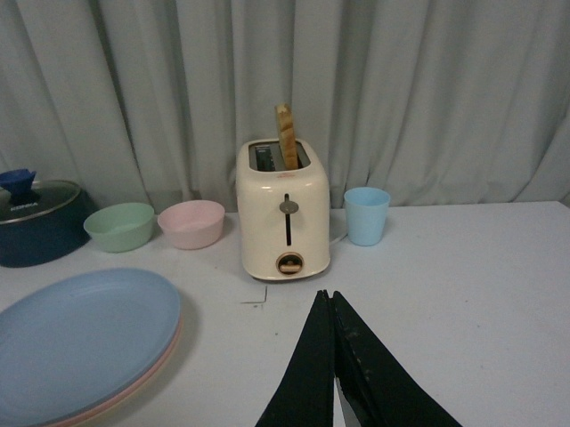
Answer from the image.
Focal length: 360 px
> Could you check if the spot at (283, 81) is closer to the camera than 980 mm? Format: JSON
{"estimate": true}
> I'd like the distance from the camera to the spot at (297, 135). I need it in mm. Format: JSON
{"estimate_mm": 620}
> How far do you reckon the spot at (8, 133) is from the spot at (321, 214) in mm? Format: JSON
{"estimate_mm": 574}
